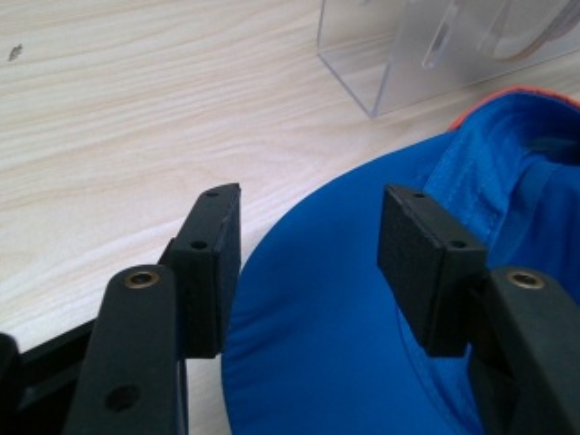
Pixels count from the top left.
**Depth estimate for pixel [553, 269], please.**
Close to 6.1 in.

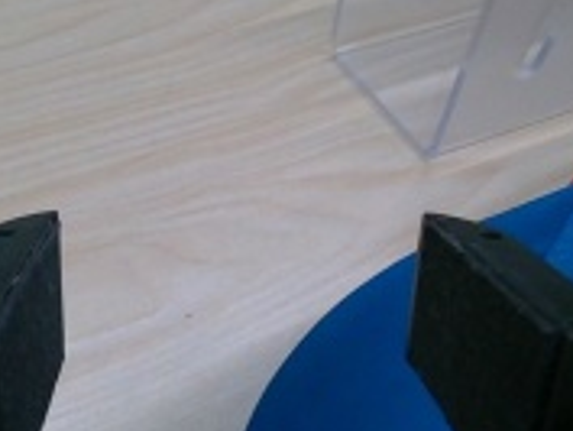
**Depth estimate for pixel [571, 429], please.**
Close to 3.1 in.

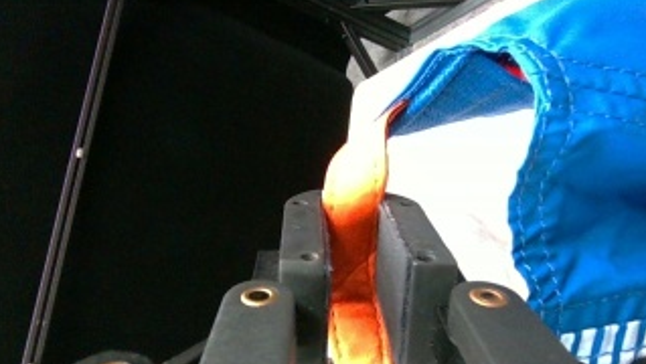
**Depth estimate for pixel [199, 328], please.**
Close to 49.8 in.

